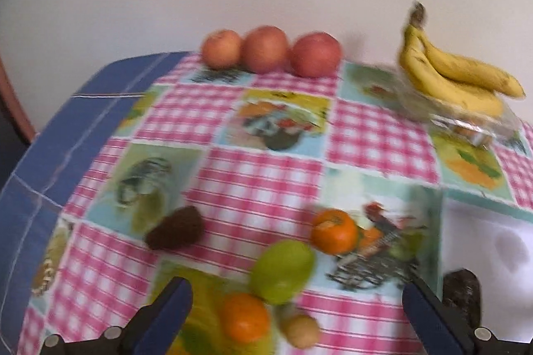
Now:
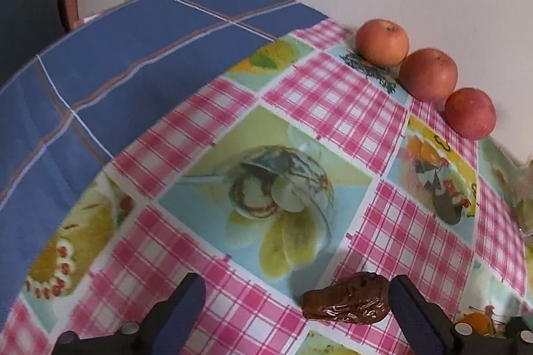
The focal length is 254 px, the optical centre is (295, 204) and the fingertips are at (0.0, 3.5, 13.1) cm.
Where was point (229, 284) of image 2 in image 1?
[118, 246]
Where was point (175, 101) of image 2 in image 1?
[89, 164]
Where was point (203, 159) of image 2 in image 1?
[104, 188]
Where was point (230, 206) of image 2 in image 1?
[117, 205]
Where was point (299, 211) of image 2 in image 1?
[152, 192]
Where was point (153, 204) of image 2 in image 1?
[83, 221]
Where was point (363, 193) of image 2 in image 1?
[195, 162]
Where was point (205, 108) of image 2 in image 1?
[104, 160]
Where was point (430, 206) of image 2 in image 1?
[260, 146]
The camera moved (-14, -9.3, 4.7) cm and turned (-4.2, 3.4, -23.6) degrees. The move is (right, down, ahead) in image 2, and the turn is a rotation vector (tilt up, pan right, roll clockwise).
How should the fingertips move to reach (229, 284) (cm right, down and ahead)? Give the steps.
Same point in image 1: (118, 246)
Lens distortion: too large to triangulate
Depth by eye ≈ 13.7 cm
Right of the camera ≈ -3.8 cm
Down from the camera ≈ 4.6 cm
From the fingertips = (right, down, depth) − fingertips = (-3.8, 4.6, 13.7) − (0.0, 3.5, 13.1) = (-3.8, 1.1, 0.6) cm
Would closing now pinch that exact spot? maybe
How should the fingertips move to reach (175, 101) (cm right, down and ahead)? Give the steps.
Same point in image 1: (89, 164)
Lens distortion: too large to triangulate
Depth by eye ≈ 17.9 cm
Right of the camera ≈ -9.8 cm
Down from the camera ≈ -8.4 cm
From the fingertips = (right, down, depth) − fingertips = (-9.8, -8.4, 17.9) − (0.0, 3.5, 13.1) = (-9.8, -11.9, 4.8) cm
Would closing now pinch that exact spot? no
